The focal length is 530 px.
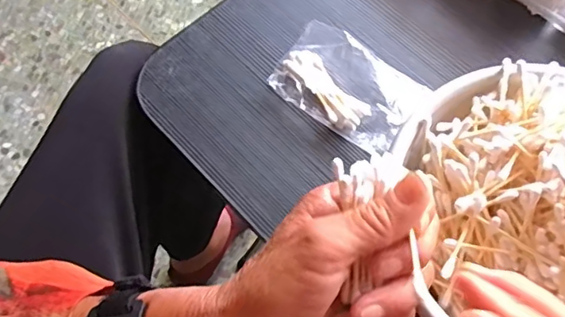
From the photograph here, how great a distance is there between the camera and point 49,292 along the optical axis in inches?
12.15

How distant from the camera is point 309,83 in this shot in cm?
39.4

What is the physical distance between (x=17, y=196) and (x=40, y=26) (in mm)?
750

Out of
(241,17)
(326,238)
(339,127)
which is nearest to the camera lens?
(326,238)

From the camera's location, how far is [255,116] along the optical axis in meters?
0.41

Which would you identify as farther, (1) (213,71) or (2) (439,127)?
(1) (213,71)

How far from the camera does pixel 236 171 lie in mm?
391

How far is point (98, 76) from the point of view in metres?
0.43

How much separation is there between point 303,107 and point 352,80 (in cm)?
4.3

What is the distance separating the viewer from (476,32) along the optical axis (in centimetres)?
44.4

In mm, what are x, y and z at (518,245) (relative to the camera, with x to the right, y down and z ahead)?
(135, 50, 303)

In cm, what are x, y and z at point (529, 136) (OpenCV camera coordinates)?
(14.1, -1.2, 30.4)

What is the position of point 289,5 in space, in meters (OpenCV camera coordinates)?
(0.006, -0.128, 0.446)

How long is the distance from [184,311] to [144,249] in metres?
0.16

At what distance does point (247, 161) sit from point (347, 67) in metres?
0.10

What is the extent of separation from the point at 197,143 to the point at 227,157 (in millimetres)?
26

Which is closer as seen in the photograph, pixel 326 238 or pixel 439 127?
pixel 326 238

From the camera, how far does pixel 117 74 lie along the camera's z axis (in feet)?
1.39

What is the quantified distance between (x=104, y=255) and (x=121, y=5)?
781 mm

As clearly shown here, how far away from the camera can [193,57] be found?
1.406ft

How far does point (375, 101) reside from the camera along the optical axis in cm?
39.5

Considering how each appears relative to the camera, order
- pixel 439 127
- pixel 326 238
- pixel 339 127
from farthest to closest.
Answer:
1. pixel 339 127
2. pixel 439 127
3. pixel 326 238

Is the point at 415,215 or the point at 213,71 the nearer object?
the point at 415,215
